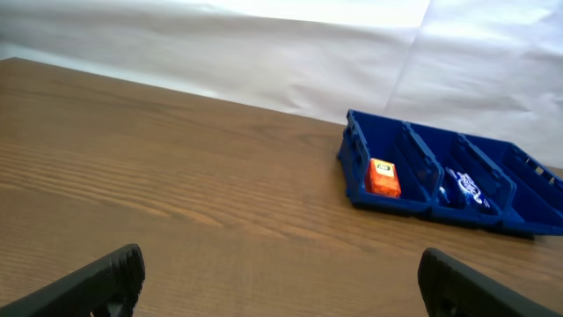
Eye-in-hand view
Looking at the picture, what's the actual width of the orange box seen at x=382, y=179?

4.3 cm

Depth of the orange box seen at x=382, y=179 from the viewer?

38.0 cm

